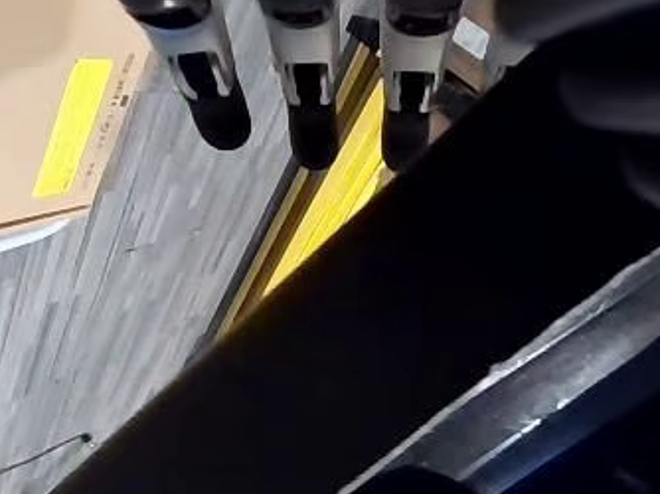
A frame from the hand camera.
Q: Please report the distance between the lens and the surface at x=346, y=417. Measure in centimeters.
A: 10 centimetres
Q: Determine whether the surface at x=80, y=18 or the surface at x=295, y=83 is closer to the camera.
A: the surface at x=295, y=83
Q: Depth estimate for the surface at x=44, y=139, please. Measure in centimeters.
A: 42 centimetres
